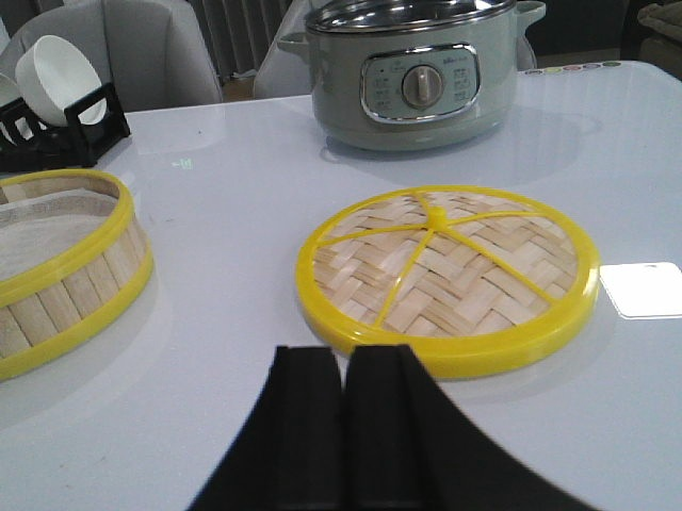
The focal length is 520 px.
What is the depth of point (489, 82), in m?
0.55
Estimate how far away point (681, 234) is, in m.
0.41
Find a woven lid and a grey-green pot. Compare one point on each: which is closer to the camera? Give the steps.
Woven lid: pixel (448, 277), depth ~ 34.3 cm
Grey-green pot: pixel (410, 75), depth ~ 51.7 cm
Depths: 34.3 < 51.7
Closer to the camera: woven lid
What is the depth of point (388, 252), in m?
0.37
